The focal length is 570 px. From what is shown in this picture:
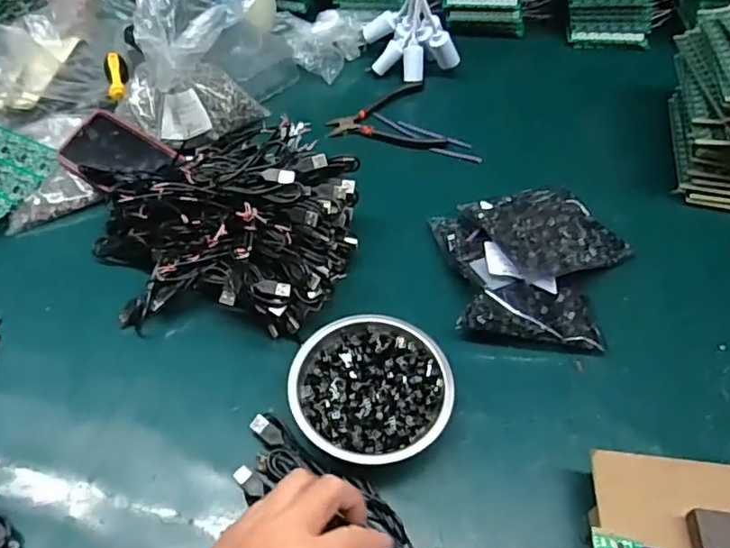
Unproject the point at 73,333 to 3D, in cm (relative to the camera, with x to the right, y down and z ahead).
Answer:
(-27.6, 5.7, 53.6)

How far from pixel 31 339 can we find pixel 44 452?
4.79 inches

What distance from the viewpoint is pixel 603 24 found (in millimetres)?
829

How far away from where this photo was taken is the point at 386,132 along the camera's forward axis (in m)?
0.746

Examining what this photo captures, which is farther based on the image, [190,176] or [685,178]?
[685,178]

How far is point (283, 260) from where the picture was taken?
522 mm

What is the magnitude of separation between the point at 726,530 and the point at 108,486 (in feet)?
1.442

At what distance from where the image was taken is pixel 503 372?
52.0 centimetres

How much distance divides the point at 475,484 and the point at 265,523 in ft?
0.566

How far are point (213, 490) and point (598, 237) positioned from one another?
0.430 metres

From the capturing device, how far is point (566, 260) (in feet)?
1.768

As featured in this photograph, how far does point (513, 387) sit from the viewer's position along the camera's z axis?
1.663ft

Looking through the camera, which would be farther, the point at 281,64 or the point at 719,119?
the point at 281,64

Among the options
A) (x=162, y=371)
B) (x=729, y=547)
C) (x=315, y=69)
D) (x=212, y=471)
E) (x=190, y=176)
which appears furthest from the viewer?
(x=315, y=69)

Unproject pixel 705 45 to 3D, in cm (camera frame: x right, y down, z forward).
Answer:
(36.9, -24.9, 63.0)

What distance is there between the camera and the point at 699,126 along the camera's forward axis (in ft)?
2.002

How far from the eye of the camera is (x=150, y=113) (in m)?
0.679

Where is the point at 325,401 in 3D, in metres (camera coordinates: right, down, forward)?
(-0.032, 0.103, 0.462)

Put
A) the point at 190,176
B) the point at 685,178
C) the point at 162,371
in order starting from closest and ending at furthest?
the point at 162,371 < the point at 190,176 < the point at 685,178

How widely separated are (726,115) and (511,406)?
36.9 cm

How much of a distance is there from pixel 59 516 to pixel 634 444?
0.454 m

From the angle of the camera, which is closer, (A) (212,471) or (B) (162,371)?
(A) (212,471)

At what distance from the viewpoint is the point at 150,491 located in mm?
442
